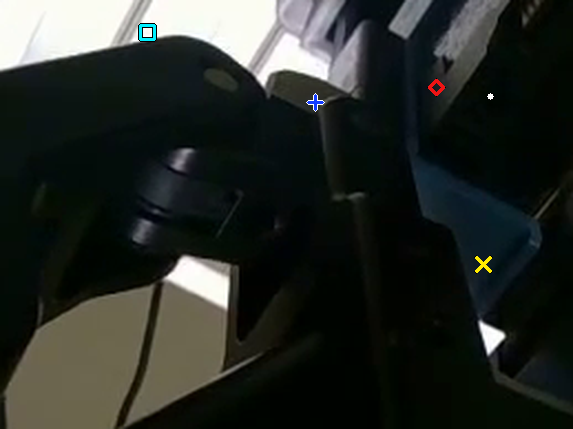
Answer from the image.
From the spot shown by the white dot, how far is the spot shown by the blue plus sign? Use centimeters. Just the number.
2.4

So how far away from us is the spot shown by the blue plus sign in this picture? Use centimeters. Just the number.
12.1

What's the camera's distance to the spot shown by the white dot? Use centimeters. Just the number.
11.3

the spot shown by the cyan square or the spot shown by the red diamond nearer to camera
spot shown by the red diamond

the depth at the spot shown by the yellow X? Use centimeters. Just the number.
11.6

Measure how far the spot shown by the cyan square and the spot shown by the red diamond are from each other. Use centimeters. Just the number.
17.4

